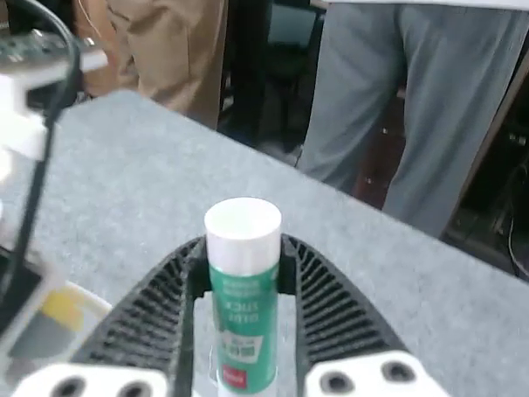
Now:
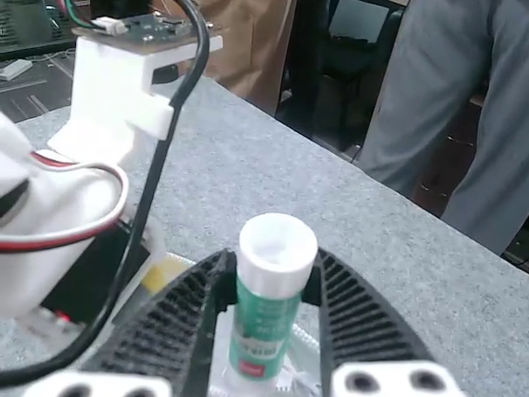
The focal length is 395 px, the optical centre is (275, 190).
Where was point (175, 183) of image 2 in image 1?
[107, 204]
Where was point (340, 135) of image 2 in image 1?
[283, 138]
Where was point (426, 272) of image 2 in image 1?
[365, 260]
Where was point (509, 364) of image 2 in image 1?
[448, 337]
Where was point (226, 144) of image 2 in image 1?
[160, 159]
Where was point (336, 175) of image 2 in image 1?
[273, 178]
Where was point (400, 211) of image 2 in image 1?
[337, 206]
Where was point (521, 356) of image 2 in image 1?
[458, 328]
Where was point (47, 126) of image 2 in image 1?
out of view
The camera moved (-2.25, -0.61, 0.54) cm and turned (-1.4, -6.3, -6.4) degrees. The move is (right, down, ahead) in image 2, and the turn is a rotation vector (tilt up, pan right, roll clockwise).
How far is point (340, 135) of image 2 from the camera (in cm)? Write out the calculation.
Match in image 1: (283, 138)
Lens distortion: small
Corrected for the turn = (283, 138) rotated by (1.4, 6.3, 6.4) degrees = (333, 131)
Shift in x = 333 - 340 = -7 px, too small to triangulate
Depth ≈ 163.0 cm
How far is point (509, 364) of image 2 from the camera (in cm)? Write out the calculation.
Match in image 1: (448, 337)
Lens distortion: small
Corrected for the turn = (448, 337) rotated by (1.4, 6.3, 6.4) degrees = (482, 355)
Shift in x = 482 - 509 = -27 px
Pixels from centre = 482 - 275 = 207 px
Depth = (focal length * move right - pixels from centre * move ahead) / shift = (395 * (-2.25) - 207 * 0.54) / (-27) = (-888.75 - 111.78) / (-27) = -1000.53 / (-27) = 37.1 cm
